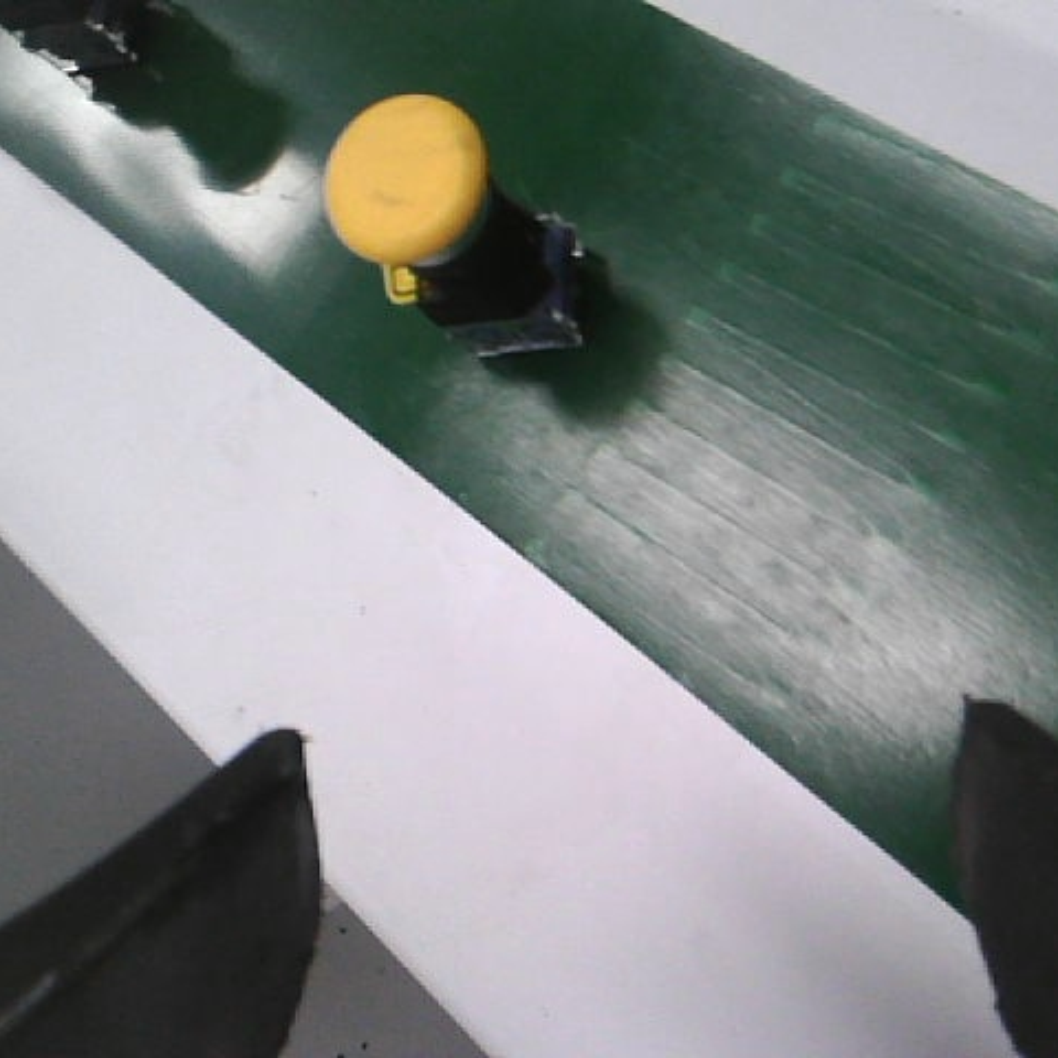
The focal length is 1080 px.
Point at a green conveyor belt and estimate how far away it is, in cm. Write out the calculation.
Pixel: (891, 446)
Opposite edges: (564, 583), (812, 93)
Size in pixels = sqrt((812 - 564)^2 + (583 - 93)^2) = 549 px
Physical size: about 14.5 cm
Distance from the camera = focal length * physical size / size in pixels = 1080 * 14.5 / 549 = 28.5 cm
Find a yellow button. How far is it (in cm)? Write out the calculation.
Pixel: (406, 166)
Opposite edges: (407, 95), (407, 263)
Size in pixels = 263 - 95 = 168 px
Physical size: about 3.4 cm
Distance from the camera = focal length * physical size / size in pixels = 1080 * 3.4 / 168 = 21.9 cm
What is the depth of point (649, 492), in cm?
28.1
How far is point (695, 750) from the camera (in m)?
0.335
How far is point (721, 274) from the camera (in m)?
0.287
